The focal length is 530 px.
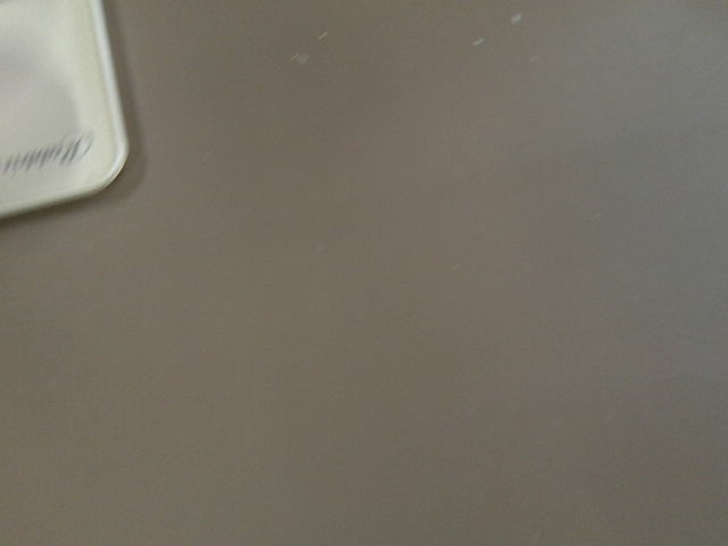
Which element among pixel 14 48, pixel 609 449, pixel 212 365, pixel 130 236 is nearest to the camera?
pixel 609 449

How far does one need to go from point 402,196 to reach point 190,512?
0.25 m

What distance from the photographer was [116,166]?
39.1 centimetres

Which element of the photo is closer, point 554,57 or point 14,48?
point 554,57

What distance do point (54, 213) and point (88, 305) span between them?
79mm

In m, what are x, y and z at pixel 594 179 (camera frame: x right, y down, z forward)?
(0.156, -0.066, 0.358)

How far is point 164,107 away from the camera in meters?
0.40

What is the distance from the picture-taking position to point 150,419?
0.35 m

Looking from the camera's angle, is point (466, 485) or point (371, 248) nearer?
point (466, 485)

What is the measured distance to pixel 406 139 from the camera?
0.38m

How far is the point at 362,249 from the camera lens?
0.36m

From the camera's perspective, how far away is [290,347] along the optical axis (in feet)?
1.15

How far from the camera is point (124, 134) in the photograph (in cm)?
40.0

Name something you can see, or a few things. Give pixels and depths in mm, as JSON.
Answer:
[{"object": "white tray", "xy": [51, 104], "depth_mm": 412}]

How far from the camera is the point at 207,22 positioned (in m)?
0.42

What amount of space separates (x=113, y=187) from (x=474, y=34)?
0.29m

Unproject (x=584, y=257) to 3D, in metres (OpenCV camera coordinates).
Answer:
(0.144, -0.012, 0.347)

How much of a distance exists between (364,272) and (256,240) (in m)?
0.08
